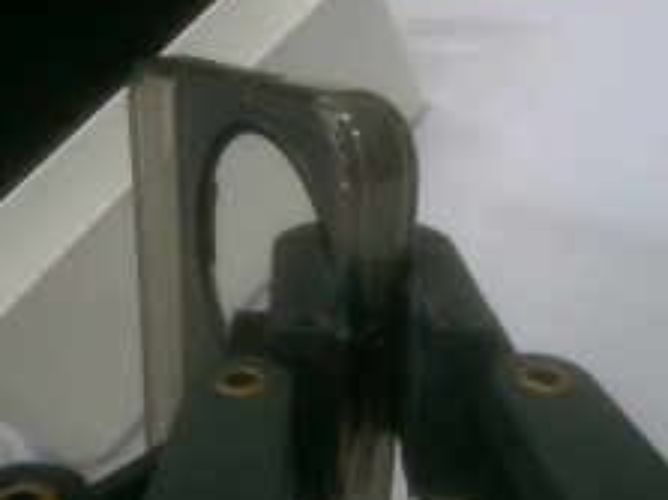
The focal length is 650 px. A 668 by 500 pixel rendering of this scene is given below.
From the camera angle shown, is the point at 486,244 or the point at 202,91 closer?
the point at 202,91

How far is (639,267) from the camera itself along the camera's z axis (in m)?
0.24

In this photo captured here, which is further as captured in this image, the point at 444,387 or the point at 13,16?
the point at 13,16

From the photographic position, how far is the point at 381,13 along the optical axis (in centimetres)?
31.7

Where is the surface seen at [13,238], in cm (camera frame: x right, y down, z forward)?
(-16.5, -0.6, 32.5)

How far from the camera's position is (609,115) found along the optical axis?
0.975ft

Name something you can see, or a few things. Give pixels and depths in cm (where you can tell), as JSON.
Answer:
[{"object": "white bin", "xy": [115, 247], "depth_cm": 26.6}, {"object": "phone case", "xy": [292, 157]}]

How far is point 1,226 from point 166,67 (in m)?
0.26

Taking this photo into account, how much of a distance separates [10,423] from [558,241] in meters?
0.24

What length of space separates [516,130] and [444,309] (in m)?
0.26

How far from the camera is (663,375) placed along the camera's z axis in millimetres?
213

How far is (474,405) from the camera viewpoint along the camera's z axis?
0.243 ft

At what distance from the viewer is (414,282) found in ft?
0.27

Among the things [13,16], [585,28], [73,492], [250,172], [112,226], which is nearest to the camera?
[73,492]

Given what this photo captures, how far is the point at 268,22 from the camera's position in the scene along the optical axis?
380 mm

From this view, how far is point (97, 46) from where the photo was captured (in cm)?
97.6

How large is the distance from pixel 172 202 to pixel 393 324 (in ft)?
0.18

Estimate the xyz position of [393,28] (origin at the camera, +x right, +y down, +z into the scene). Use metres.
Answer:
(0.030, -0.111, 0.325)
